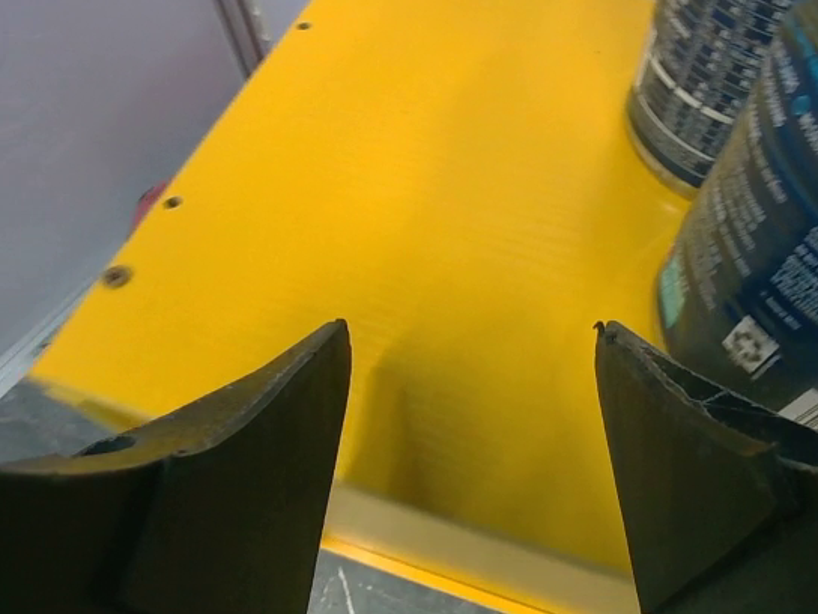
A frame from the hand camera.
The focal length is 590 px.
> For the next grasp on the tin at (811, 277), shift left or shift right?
The answer is right.
